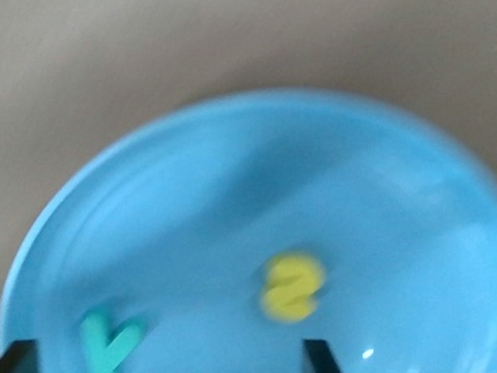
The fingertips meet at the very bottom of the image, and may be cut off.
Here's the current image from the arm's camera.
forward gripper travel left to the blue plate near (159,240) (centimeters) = 3.8
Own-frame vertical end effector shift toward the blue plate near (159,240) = up
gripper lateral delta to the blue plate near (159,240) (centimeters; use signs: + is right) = -0.7
